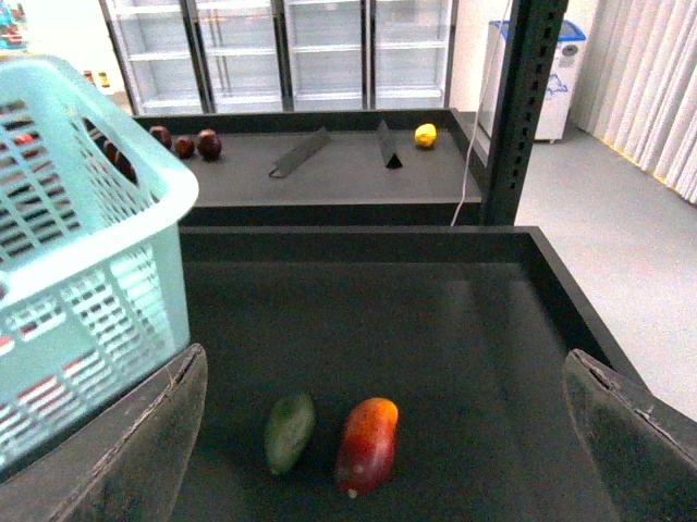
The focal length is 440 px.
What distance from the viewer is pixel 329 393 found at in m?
0.58

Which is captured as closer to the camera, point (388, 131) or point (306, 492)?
point (306, 492)

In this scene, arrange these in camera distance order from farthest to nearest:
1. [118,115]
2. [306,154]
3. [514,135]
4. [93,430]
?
[306,154], [514,135], [118,115], [93,430]

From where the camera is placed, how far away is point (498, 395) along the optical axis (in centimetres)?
58.1

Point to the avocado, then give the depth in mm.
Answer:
[289,432], 492 mm

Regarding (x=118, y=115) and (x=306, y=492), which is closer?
(x=118, y=115)

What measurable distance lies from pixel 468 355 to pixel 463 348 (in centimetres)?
1.6

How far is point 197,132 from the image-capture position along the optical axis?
155.1 cm

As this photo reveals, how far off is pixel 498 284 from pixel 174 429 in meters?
0.77

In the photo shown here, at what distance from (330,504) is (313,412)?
10.3 centimetres

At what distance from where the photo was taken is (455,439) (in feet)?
1.71

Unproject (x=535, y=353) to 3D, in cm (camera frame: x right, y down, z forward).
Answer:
(27.9, 13.2, 64.5)

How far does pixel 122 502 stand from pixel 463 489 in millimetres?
480

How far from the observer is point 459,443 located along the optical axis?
51.9cm

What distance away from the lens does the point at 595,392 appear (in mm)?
87

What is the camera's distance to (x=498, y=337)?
0.68 meters

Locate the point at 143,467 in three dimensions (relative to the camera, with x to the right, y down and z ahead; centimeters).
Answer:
(-3.5, 3.4, 7.3)

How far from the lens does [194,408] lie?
91 mm
